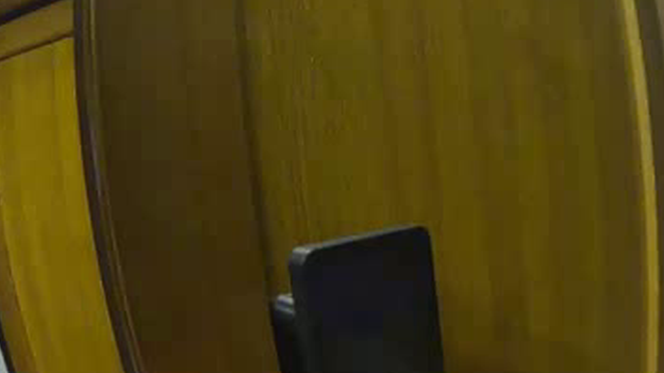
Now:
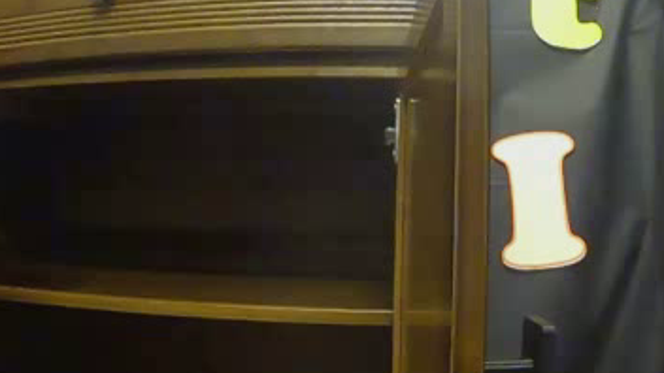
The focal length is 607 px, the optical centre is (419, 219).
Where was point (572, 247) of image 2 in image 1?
out of view
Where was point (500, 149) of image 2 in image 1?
out of view
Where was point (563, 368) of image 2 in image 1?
out of view
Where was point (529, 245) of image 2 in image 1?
out of view
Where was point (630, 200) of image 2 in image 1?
out of view
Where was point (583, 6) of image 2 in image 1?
out of view
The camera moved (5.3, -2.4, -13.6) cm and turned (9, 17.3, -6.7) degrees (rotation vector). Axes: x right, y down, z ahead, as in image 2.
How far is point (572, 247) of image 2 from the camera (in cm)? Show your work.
Same point in image 1: out of view, so can't triangulate
Depth ≈ 118.5 cm
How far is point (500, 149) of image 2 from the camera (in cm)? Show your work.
Same point in image 1: out of view, so can't triangulate
Depth ≈ 119.9 cm
